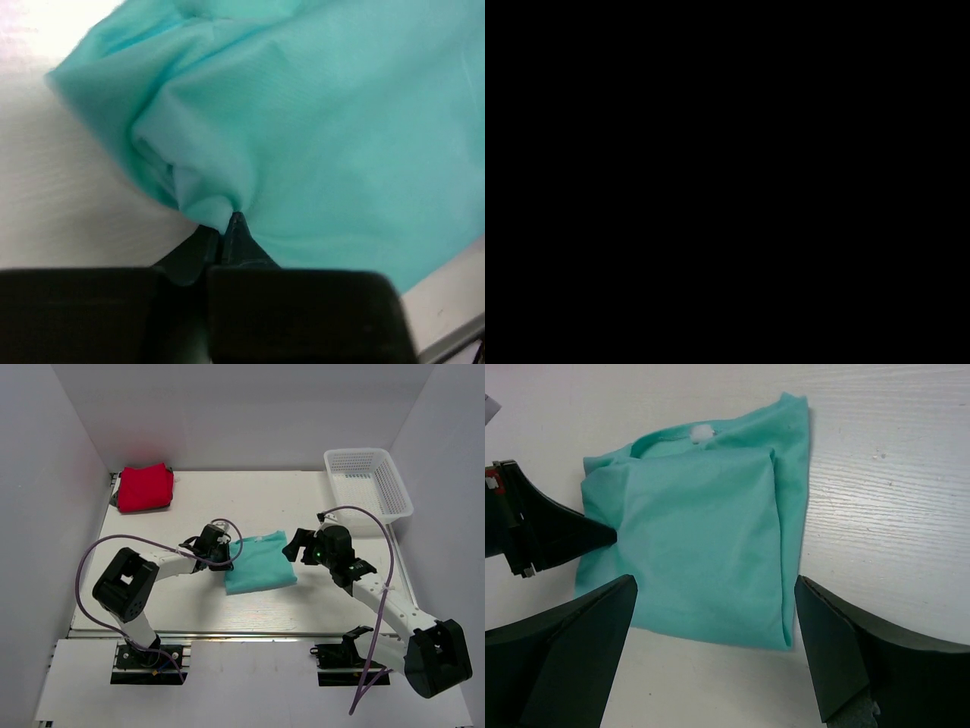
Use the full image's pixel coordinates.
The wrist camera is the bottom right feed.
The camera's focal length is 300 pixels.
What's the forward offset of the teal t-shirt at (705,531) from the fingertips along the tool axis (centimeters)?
9.9 centimetres

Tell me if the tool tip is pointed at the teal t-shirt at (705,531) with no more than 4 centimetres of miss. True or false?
false

